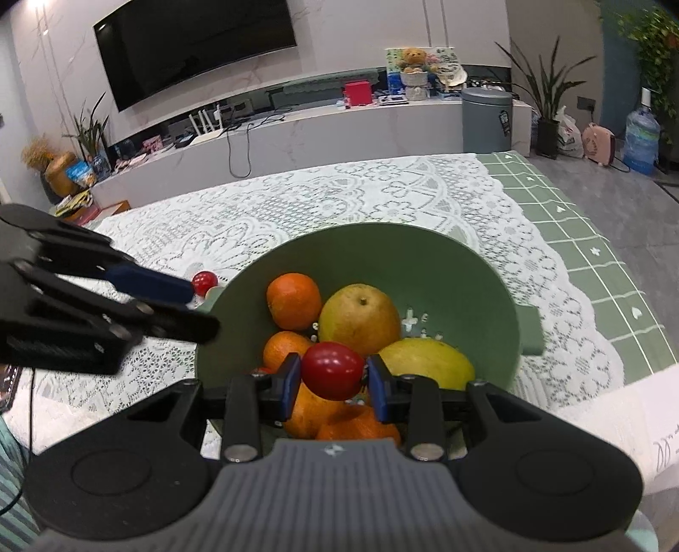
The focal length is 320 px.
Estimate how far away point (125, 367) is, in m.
0.287
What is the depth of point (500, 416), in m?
0.074
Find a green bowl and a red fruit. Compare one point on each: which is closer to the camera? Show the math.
Green bowl: at (425, 255), depth ≈ 23.7 cm
Red fruit: at (332, 370), depth ≈ 13.2 cm
Comparison: 13.2 < 23.7
Closer: red fruit
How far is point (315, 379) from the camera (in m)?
0.134
